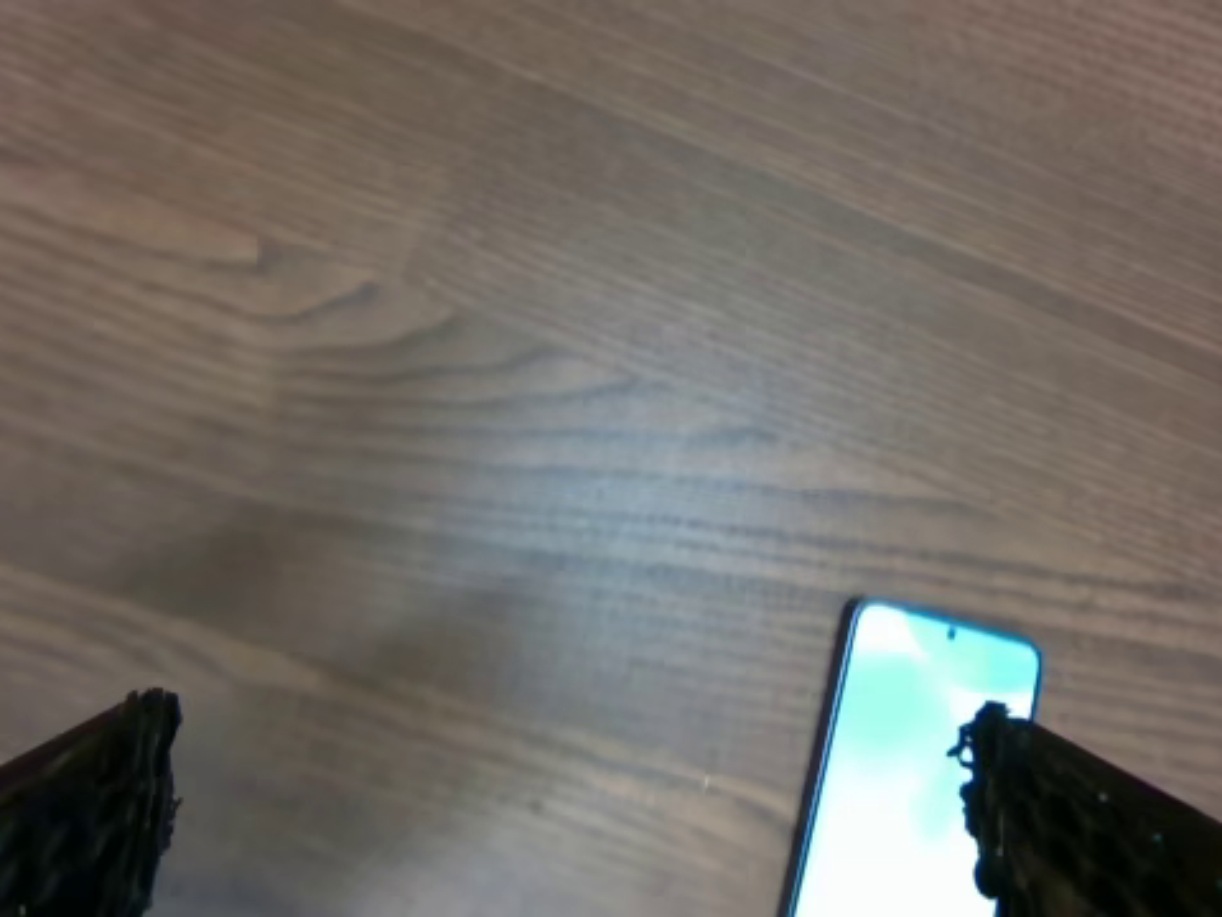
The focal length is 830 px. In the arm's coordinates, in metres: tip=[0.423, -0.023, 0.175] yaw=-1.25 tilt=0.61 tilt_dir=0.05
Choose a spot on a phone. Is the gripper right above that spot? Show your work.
Phone: at (884, 854)
Spot straight below the gripper: (477, 628)
Gap right in the picture ≈ 0.140 m
Gap up in the picture ≈ -0.076 m
Picture right, in the arm's axes = (cos(yaw), sin(yaw)) = (cos(-1.25), sin(-1.25)) = (0.315, -0.949)
Picture up, in the arm's axes = (-sin(yaw), cos(yaw)) = (0.949, 0.315)
Move = gap right × picture right + gap up × picture up = 0.140 × (0.315, -0.949) + (-0.076) × (0.949, 0.315) = (-0.028, -0.157) m
Target = tip + move = (0.423, -0.023) + (-0.028, -0.157) = (0.395, -0.180) m
Length of the move = √((-0.028)² + (-0.157)²) = 0.159 m
Lined up (within 0.02 m)? 0.159 ≥ 0.02, so no
